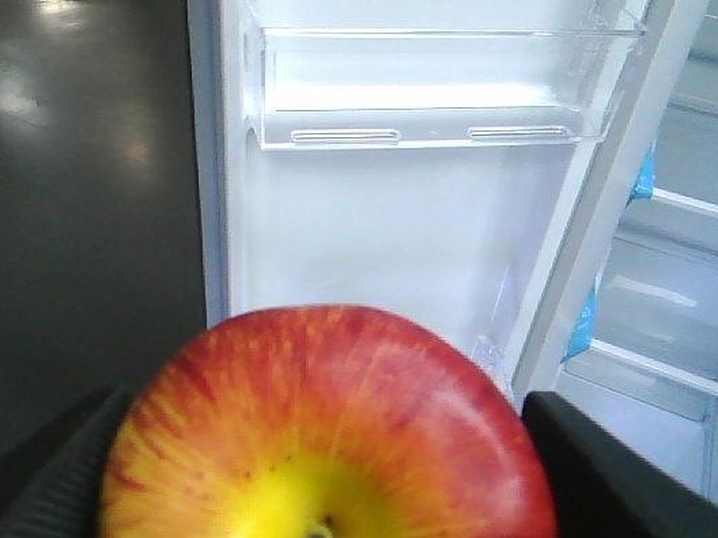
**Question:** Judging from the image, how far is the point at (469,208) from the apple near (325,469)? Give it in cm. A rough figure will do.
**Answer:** 57 centimeters

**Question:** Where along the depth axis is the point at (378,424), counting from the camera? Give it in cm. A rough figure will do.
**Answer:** 9 centimeters

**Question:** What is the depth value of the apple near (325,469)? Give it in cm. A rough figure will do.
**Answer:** 9 centimeters

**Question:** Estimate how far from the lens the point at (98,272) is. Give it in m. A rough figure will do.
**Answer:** 1.74 meters

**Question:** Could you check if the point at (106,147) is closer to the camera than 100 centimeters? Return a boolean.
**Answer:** False

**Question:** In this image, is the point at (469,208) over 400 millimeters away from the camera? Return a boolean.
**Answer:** True

